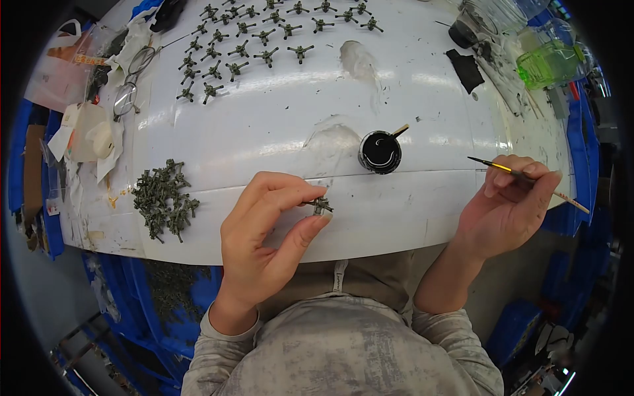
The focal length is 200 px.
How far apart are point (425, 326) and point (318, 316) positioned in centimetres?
18.0

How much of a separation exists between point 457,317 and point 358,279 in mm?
200

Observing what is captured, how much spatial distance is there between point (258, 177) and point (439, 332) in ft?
1.034

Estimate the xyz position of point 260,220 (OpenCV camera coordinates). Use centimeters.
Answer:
(-3.6, 1.2, 12.6)

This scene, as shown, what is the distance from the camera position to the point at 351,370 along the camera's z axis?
15.8 centimetres

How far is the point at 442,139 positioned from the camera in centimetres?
19.7

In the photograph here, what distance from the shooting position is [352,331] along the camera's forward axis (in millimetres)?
200

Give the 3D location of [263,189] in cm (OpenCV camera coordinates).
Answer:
(-3.8, -0.8, 14.1)

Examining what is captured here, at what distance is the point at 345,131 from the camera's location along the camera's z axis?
0.195 metres

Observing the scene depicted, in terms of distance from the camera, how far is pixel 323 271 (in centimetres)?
37.0

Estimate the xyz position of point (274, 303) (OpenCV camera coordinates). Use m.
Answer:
(-0.079, 0.189, 0.335)

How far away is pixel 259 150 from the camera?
19.4 cm

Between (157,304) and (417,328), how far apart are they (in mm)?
841

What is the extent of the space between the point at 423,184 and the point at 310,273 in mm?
264

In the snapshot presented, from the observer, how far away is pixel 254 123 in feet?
0.630

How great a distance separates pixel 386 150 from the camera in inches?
6.59

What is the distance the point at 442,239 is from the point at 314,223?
0.169m

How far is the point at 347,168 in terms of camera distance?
19.9 cm
